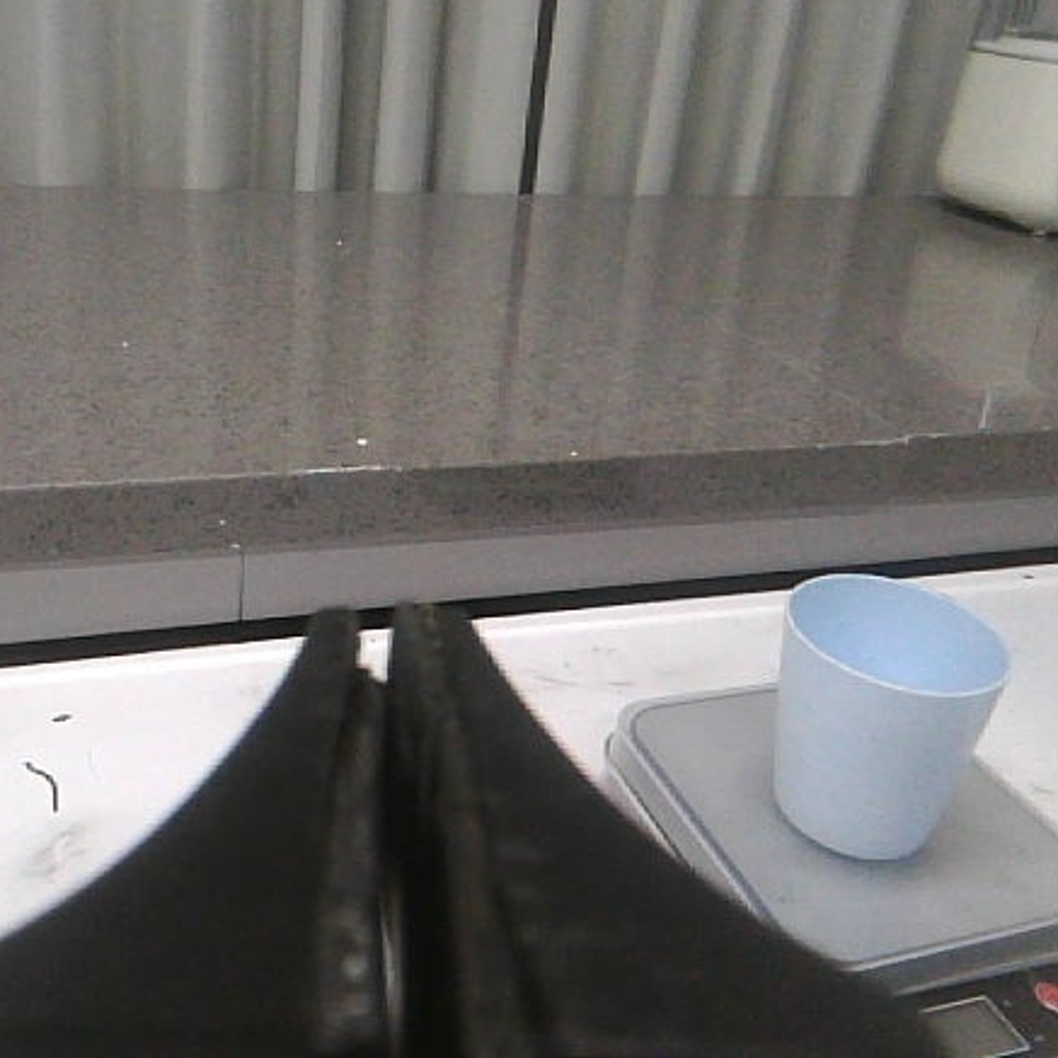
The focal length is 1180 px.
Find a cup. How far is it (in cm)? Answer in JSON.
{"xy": [882, 717], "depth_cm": 39.9}
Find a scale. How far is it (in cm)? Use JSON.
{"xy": [989, 926], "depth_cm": 41.3}
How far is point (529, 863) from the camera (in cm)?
7.3
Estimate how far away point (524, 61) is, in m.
1.188
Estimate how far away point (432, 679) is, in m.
0.104
